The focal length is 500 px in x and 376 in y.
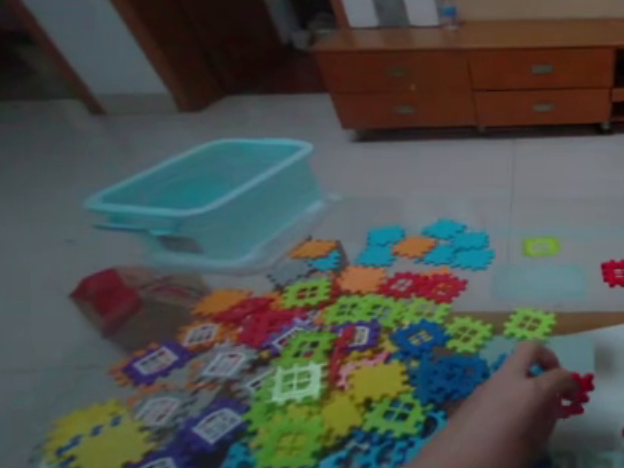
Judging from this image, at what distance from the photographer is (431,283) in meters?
0.641

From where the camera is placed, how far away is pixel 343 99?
1.938 meters

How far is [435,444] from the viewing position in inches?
13.42

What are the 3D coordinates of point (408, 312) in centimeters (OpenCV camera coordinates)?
(10.4, 12.2, 60.7)

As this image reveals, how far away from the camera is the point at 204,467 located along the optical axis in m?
0.533

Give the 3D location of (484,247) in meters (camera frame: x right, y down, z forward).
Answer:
(0.218, 0.029, 0.671)

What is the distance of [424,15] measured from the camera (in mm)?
1913

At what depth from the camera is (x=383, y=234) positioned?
2.547ft

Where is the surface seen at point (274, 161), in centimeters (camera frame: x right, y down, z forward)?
(-4.7, -13.5, 79.4)

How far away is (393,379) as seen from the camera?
522 mm

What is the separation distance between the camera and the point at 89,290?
4.842 ft

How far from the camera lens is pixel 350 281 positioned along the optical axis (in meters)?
0.691
